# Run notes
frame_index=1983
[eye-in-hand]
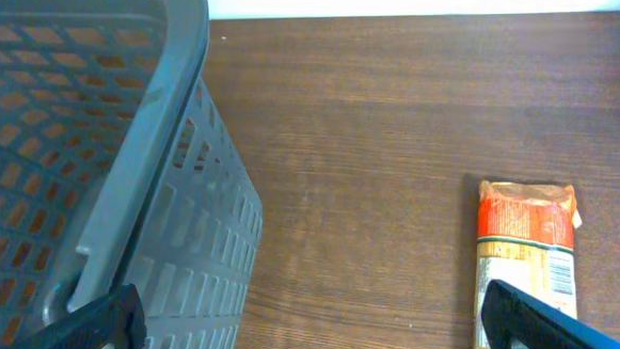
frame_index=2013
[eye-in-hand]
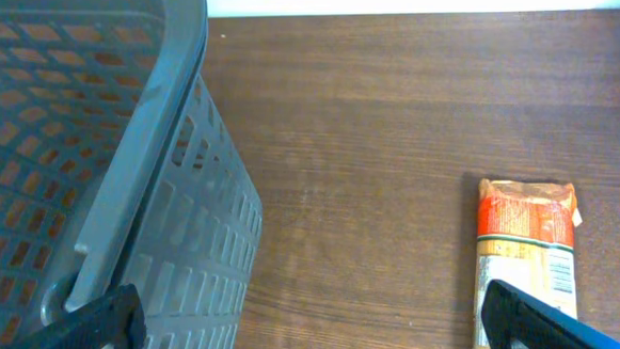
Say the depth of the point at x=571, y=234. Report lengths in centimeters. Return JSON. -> {"estimate_cm": 32.5}
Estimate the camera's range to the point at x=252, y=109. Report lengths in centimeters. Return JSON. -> {"estimate_cm": 47.8}
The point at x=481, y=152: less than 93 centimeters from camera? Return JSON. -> {"estimate": true}
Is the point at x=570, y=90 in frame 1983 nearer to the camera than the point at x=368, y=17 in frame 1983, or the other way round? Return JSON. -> {"estimate": "point at x=570, y=90 in frame 1983"}
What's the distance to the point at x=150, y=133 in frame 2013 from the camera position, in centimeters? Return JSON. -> {"estimate_cm": 12.9}
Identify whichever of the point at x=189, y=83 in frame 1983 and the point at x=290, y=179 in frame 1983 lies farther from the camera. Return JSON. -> {"estimate": "point at x=290, y=179 in frame 1983"}
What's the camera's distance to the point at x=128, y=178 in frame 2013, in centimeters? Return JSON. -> {"estimate_cm": 12.3}
